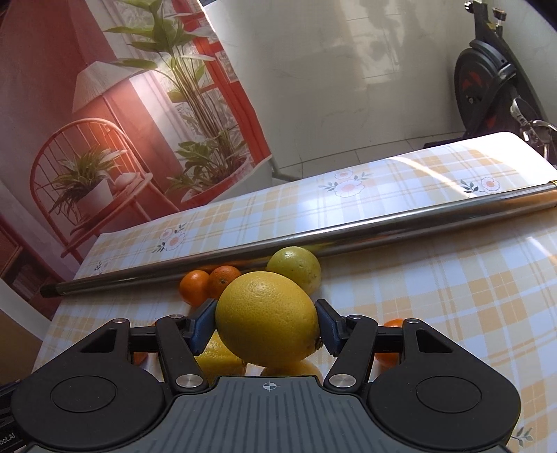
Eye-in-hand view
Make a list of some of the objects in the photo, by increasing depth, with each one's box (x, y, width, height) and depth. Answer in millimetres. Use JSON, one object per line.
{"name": "yellow lemon", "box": [215, 271, 104, 96], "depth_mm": 110}
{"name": "yellow lemon", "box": [196, 331, 50, 53], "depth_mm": 173}
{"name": "yellow lemon", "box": [266, 246, 55, 48], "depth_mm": 216}
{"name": "metal pole", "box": [41, 181, 516, 116], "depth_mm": 232}

